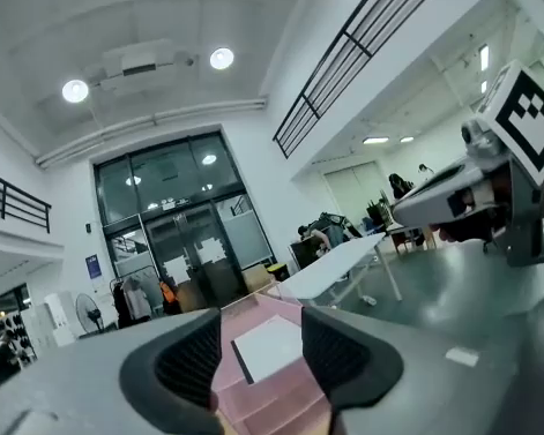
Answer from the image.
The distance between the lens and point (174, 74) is 2.82 metres.
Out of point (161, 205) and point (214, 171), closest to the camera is point (161, 205).
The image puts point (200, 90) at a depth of 3.59 metres.
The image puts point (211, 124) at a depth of 4.26 metres.
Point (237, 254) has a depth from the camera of 3.94 metres.
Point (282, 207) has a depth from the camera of 4.38 metres.
